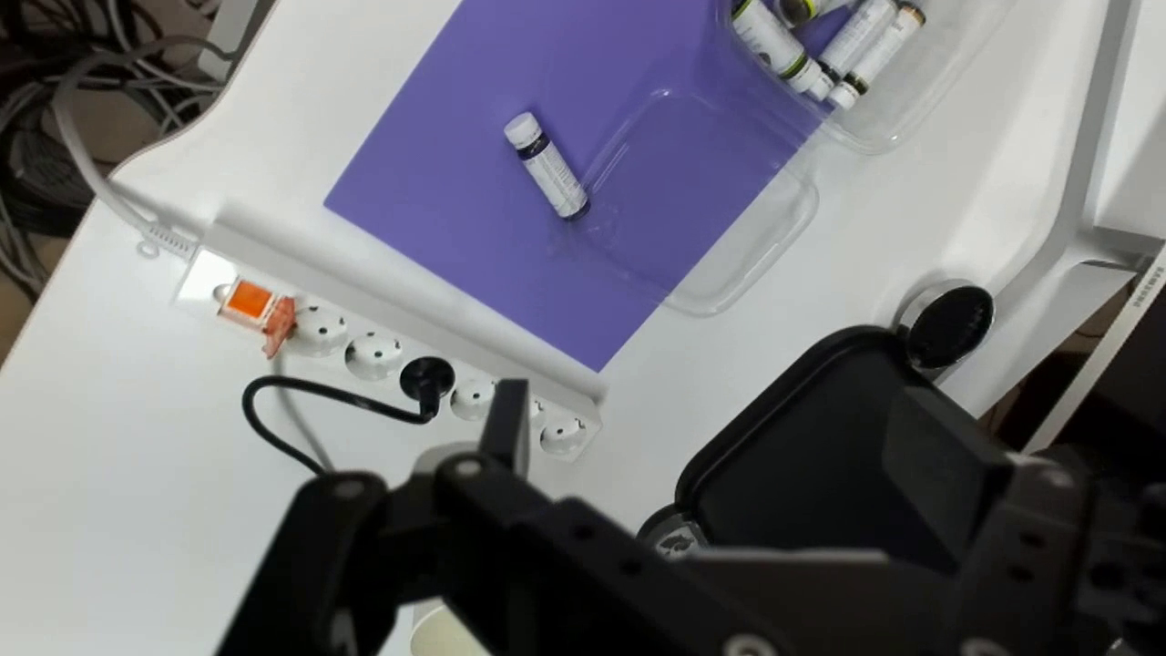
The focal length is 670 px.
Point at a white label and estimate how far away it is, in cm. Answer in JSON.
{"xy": [557, 180], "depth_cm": 45.4}
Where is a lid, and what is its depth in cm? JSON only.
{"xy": [524, 128], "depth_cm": 43.4}
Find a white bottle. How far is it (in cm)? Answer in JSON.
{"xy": [852, 87], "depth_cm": 47.7}
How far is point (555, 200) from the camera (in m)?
0.464
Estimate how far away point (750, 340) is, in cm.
60.7
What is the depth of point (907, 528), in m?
0.547
